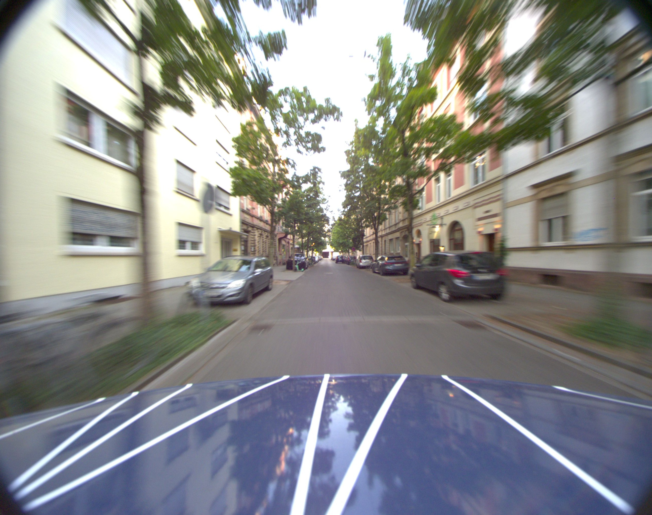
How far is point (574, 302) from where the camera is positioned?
6.77 metres

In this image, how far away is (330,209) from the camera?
36.5m

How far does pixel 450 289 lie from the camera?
6.70 meters

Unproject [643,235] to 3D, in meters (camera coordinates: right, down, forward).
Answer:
(8.81, -0.68, 6.38)

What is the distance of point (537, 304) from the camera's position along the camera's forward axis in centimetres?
678

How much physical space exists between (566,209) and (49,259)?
1544 centimetres

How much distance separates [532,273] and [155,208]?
49.7ft

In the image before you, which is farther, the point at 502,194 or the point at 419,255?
the point at 419,255

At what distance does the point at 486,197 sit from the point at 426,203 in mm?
7326

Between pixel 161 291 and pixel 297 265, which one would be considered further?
pixel 297 265

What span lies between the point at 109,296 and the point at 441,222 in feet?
59.7

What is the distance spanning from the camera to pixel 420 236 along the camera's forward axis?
2018cm

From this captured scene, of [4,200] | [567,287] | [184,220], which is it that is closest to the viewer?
[4,200]

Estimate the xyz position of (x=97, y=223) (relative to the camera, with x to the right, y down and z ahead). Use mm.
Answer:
(-6761, -1074, 6747)

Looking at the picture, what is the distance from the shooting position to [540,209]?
895 cm

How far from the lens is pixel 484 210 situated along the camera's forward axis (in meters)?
12.1

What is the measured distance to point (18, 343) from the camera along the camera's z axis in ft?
7.30

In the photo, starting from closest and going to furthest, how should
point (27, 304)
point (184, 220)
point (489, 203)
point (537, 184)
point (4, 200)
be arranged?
point (4, 200), point (27, 304), point (537, 184), point (184, 220), point (489, 203)

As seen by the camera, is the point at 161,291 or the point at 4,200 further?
the point at 161,291

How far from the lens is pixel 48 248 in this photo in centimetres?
549

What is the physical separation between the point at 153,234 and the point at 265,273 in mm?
4543

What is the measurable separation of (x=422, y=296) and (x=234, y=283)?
6659 mm

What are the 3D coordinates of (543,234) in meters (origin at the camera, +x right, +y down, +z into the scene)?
(8.45, -0.98, 8.96)
